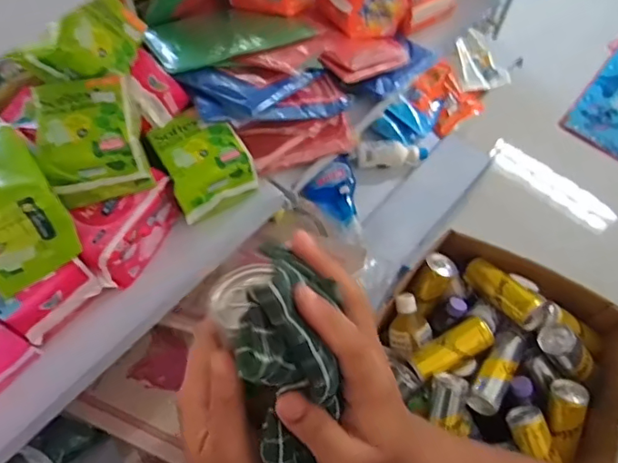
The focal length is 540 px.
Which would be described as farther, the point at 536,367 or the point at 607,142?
the point at 607,142

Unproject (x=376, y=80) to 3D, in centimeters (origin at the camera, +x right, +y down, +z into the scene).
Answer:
(9.1, -20.4, 73.2)

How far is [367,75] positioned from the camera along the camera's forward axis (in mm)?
691

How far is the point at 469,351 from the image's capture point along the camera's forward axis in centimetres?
83.1

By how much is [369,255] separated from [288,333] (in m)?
0.771

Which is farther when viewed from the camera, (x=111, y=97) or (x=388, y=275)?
(x=388, y=275)

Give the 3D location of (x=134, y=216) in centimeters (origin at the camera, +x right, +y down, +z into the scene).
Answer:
(-18.3, -1.6, 57.1)

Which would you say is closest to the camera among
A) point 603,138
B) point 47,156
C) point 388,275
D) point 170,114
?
point 47,156

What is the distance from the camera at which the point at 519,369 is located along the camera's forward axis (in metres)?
0.860

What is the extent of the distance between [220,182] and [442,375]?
44.2 cm

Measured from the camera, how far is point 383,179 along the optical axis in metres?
1.173

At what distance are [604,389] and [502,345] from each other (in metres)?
0.152

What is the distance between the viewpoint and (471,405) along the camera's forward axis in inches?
32.01

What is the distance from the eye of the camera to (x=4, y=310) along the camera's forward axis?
51.6cm

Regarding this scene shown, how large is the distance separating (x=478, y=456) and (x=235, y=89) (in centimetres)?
46.4

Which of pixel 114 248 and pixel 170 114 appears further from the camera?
pixel 170 114

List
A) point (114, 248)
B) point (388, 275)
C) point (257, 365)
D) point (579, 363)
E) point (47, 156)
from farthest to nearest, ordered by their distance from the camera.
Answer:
point (388, 275) > point (579, 363) > point (114, 248) > point (47, 156) > point (257, 365)

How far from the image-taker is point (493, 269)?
88.3cm

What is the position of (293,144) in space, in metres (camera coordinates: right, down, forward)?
(-0.020, -0.109, 0.681)

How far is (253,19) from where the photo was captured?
74.6 cm

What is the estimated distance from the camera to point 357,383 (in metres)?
0.286

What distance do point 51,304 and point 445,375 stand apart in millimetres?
544

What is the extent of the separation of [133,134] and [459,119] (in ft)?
2.884
